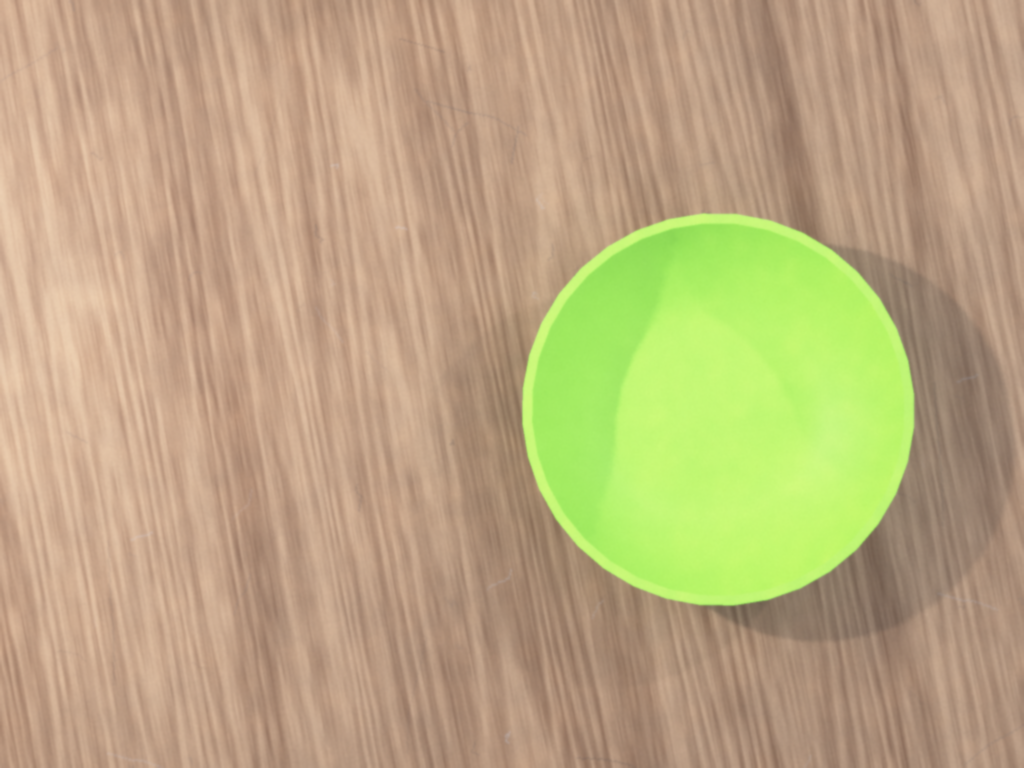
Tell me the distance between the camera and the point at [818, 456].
Depth: 46.9 cm.
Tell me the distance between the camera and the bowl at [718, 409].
Depth: 47.3 cm.
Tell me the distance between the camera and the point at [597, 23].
Depth: 48.1 cm.
